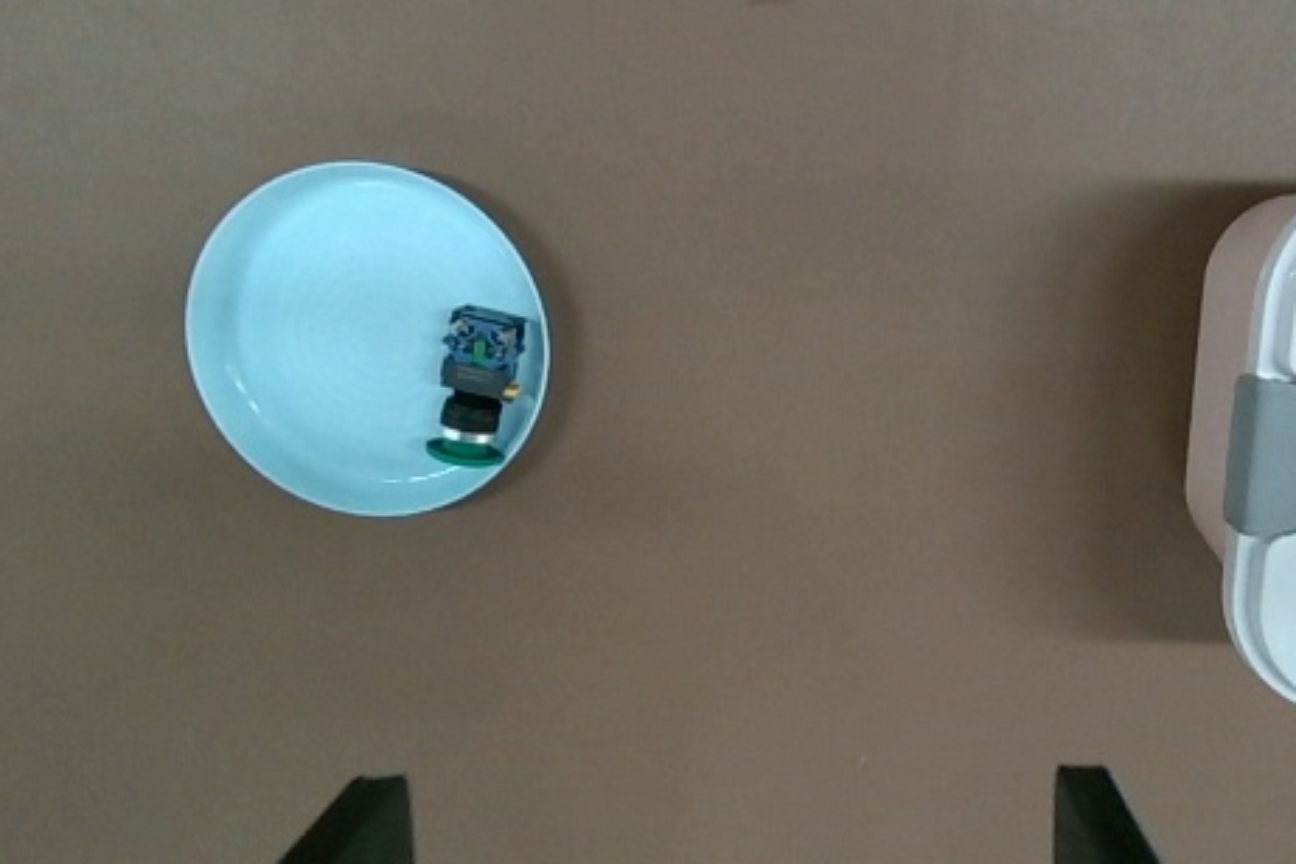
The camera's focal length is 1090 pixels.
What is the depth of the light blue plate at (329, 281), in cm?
55.9
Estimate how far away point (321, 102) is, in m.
0.544
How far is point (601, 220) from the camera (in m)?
0.559
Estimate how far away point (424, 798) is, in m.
0.637
